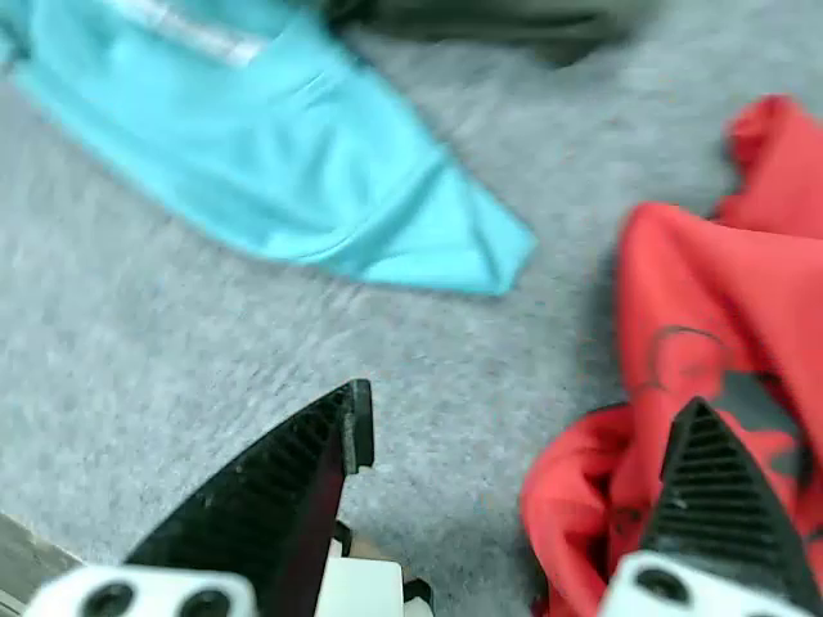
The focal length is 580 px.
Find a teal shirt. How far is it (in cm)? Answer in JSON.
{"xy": [296, 166], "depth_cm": 21.8}
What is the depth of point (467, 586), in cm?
28.2
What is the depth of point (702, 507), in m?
0.088
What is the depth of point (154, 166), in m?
0.208
